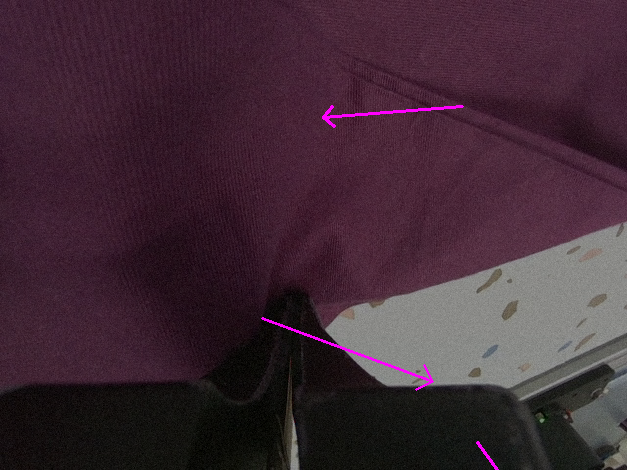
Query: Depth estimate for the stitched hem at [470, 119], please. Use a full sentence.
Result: The camera is separated from the stitched hem at [470, 119] by 13.8 centimeters.
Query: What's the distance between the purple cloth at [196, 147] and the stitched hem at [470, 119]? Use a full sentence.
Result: Taking depth into account, the purple cloth at [196, 147] and the stitched hem at [470, 119] are 9.8 centimeters apart.
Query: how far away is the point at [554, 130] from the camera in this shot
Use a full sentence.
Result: Measured from the camera, the point at [554, 130] is 16.0 centimeters away.
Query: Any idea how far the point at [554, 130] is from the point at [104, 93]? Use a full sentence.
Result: The direct distance between the point at [554, 130] and the point at [104, 93] works out to 16.6 centimeters.
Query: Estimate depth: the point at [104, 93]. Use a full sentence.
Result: The z-distance from the camera to the point at [104, 93] is 8.3 centimeters.
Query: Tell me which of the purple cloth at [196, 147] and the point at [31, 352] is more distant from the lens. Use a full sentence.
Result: Between the purple cloth at [196, 147] and the point at [31, 352], the object deeper in the scene is the point at [31, 352].
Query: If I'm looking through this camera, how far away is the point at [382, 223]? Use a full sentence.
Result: The distance from the camera to the point at [382, 223] comes out to 15.1 centimeters.
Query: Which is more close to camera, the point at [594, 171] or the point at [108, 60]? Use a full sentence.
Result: In this photo, of the point at [594, 171] and the point at [108, 60], the one closer to the camera is the point at [108, 60].
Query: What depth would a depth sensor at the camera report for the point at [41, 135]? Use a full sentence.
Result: The distance between the lens and the point at [41, 135] is 8.5 centimeters.
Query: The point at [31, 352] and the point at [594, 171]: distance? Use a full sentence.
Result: Going straight from the point at [31, 352] to the point at [594, 171] covers 22.8 centimeters.
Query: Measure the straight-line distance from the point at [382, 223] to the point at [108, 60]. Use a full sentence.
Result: In the real scene, the point at [382, 223] and the point at [108, 60] are separated by 10.5 centimeters, point to point.
